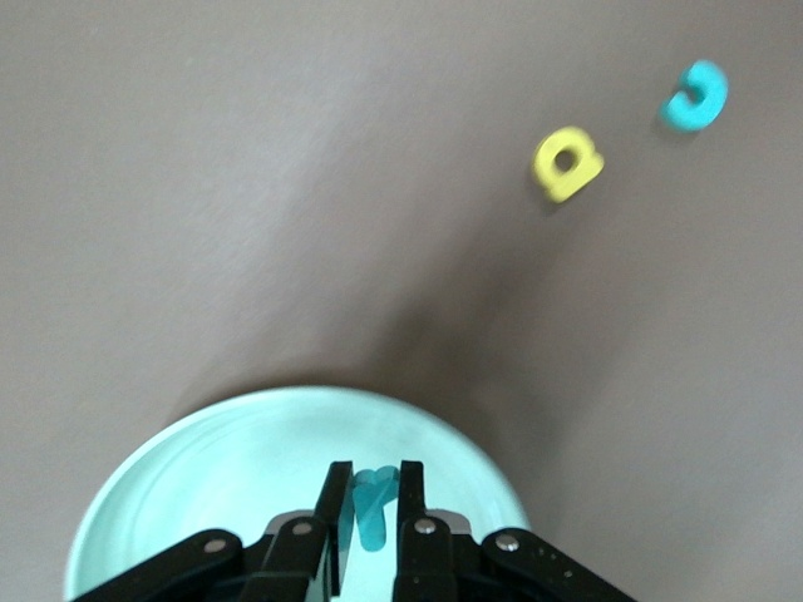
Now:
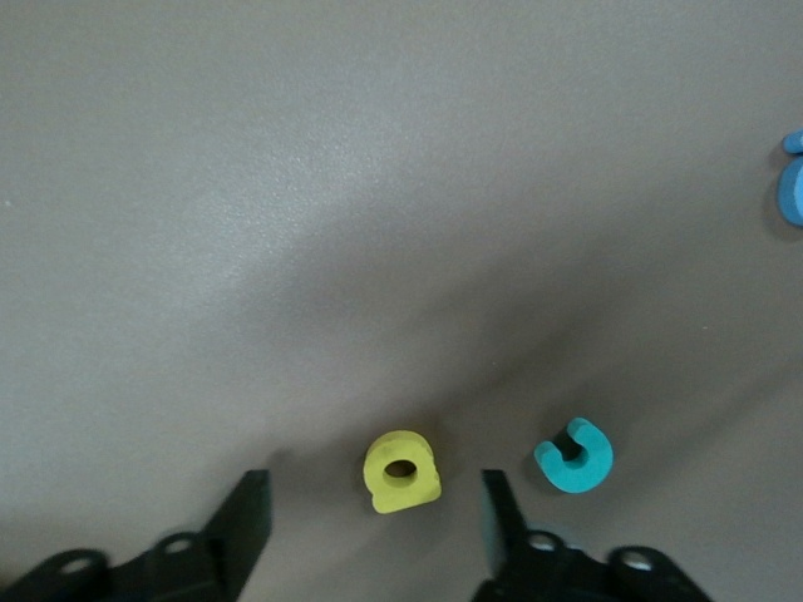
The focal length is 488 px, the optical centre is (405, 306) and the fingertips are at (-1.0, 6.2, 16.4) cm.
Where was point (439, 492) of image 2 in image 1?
[603, 161]
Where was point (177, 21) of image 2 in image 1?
out of view
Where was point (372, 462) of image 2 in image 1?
[541, 158]
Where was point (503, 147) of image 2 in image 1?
out of view
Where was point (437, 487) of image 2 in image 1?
[600, 158]
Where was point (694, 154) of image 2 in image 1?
out of view
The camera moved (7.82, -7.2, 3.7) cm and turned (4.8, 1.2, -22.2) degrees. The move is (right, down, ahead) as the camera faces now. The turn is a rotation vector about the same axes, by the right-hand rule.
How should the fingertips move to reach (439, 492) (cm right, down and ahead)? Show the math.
Match in image 1: (603, 161)
Lens distortion: small
Corrected for the turn = (603, 161) rotated by (-4.8, -1.2, 22.2) degrees = (620, 285)
Parallax in y = 285 − 492 = -207 px
Pixels from centre = 285 − 306 = -21 px
Depth = (focal length × move down − pixels from centre × move ahead) ÷ parallax = (488 × (-7.2) − (-21) × 3.7) ÷ (-207) = (-3513.6 − (-77.7)) ÷ (-207) = -3435.9 ÷ (-207) = 16.6 cm
Right of the camera = (x − centre x) × depth ÷ focal length = (439 − 405) × 16.6 ÷ 488 = 1.2 cm
Down from the camera = (y − centre y) × depth ÷ focal length = (492 − 306) × 16.6 ÷ 488 = 6.3 cm
From the fingertips = (right, down, depth) − fingertips = (1.2, 6.3, 16.6) − (-1.0, 6.2, 16.4) = (2.2, 0.1, 0.2) cm
Would closing now pinch that exact spot? maybe
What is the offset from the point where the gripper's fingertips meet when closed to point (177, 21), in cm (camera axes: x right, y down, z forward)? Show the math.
Match in image 1: out of view, so can't triangulate
Estimated depth ≈ 15.1 cm
Right of the camera = (x − centre x) × depth ÷ focal length = (177 − 405) × 15.1 ÷ 488 = -7.1 cm
Down from the camera = (y − centre y) × depth ÷ focal length = (21 − 306) × 15.1 ÷ 488 = -8.8 cm
From the fingertips = (right, down, depth) − fingertips = (-7.1, -8.8, 15.1) − (-1.0, 6.2, 16.4) = (-6.1, -15.0, -1.3) cm
Would closing now pinch that exact spot? no
